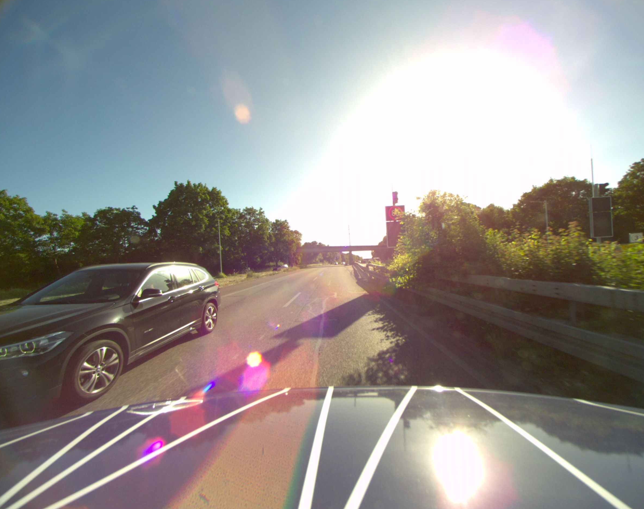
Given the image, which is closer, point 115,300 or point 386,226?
point 115,300

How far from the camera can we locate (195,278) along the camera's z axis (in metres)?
5.48

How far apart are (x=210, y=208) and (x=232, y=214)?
25.4 ft

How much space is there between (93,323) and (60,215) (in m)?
51.7

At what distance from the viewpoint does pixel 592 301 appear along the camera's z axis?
2.84 metres

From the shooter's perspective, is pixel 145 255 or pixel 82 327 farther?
pixel 145 255

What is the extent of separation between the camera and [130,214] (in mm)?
36248

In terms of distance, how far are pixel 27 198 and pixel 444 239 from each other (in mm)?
47793

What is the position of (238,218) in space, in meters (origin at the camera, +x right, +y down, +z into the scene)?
(-18.01, -7.69, 54.72)

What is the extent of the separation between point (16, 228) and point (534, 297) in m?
47.7

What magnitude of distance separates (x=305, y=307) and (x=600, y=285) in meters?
7.59

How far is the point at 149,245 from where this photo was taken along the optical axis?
37796 mm

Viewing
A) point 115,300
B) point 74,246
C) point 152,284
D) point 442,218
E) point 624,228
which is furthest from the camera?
point 624,228

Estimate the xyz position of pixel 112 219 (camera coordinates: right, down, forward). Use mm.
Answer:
(-29119, -4754, 35761)

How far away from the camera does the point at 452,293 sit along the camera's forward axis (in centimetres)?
552

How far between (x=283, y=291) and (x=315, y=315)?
6.65 m

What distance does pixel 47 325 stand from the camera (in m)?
3.06

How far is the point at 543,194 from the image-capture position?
5060 cm

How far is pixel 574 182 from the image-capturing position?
154 feet

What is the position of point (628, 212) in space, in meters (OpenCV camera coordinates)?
(58.84, -8.02, 45.26)

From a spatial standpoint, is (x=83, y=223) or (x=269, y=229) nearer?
(x=83, y=223)

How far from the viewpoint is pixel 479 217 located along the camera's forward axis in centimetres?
686

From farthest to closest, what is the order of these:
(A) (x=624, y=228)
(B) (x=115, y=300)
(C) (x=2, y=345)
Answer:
(A) (x=624, y=228) → (B) (x=115, y=300) → (C) (x=2, y=345)
